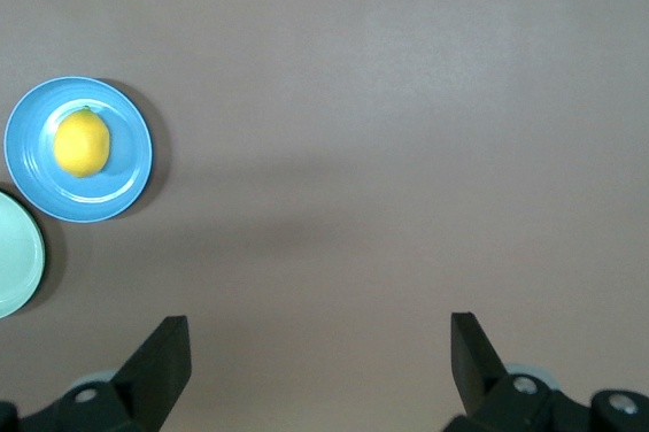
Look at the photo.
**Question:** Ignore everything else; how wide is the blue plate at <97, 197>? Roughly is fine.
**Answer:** 20 cm

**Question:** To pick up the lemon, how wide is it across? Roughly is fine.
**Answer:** 8 cm

